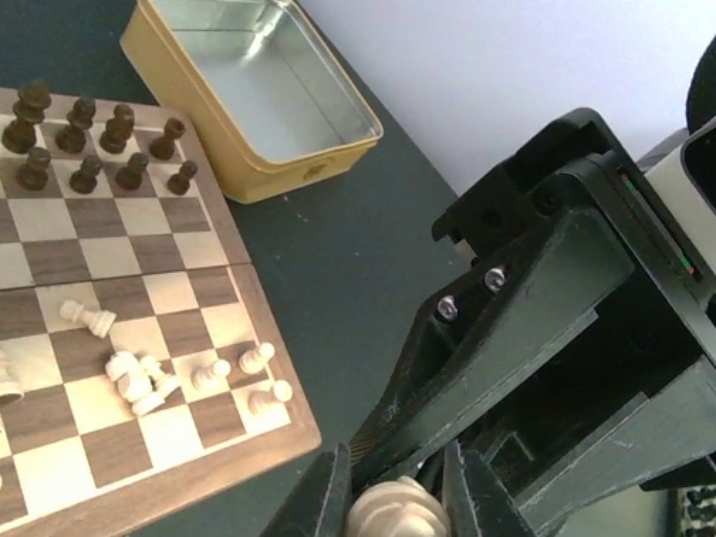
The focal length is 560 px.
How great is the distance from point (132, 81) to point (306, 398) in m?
0.299

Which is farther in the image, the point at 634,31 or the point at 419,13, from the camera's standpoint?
the point at 419,13

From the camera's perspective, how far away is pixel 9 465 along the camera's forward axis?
0.899 feet

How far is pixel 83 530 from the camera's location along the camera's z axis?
0.913 feet

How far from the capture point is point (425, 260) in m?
0.607

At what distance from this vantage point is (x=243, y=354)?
38.2 cm

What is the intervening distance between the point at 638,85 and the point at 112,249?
56.3 cm

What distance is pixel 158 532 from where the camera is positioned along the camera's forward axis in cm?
31.9

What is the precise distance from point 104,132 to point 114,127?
0.048 feet

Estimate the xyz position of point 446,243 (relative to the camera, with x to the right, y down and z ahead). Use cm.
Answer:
(10.4, -2.9, 64.9)

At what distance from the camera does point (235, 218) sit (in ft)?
1.544

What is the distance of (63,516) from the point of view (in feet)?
0.906

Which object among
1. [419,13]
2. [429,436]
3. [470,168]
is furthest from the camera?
[470,168]

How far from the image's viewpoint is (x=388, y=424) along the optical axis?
111 millimetres

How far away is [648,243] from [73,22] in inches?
19.37

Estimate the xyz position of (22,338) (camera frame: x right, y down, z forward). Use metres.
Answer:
(-0.178, 0.038, 0.305)

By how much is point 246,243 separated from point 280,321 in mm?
72

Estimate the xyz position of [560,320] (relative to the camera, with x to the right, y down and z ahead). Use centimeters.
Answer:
(4.2, 1.1, 11.2)

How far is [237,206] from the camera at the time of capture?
47.9cm

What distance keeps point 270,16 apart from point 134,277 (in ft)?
1.178

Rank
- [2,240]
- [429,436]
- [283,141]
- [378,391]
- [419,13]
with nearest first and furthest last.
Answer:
[429,436]
[2,240]
[378,391]
[283,141]
[419,13]

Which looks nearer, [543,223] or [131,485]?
[543,223]

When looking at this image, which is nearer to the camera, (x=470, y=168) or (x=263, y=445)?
(x=263, y=445)
